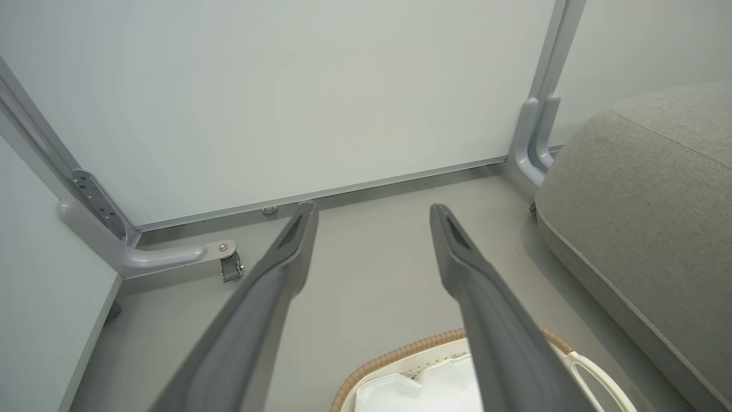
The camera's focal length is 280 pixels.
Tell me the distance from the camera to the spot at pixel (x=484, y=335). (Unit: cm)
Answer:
6.4 cm.
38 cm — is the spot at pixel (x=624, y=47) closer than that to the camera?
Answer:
Nope.
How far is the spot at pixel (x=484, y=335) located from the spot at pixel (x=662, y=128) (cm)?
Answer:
47.4 cm.
